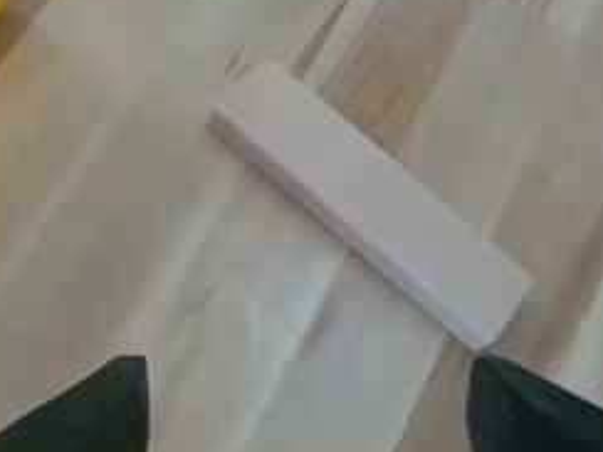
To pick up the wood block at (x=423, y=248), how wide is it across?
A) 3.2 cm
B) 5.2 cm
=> A)
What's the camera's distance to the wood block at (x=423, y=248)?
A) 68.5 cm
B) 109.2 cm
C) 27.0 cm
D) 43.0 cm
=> C)
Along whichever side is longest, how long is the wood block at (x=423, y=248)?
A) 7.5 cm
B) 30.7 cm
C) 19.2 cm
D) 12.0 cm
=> D)
